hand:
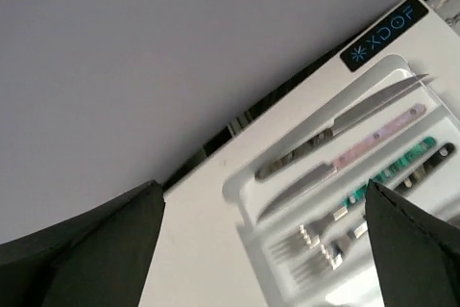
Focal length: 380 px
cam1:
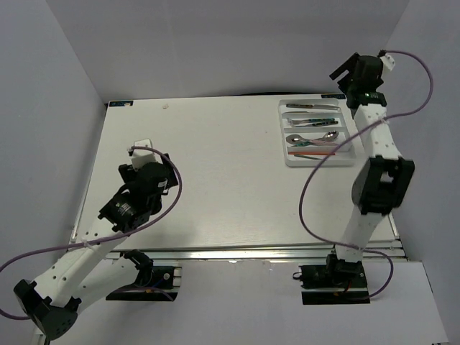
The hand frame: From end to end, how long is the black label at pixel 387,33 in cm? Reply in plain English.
Approximately 10.9 cm.

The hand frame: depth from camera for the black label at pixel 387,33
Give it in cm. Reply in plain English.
I'd estimate 43.9 cm.

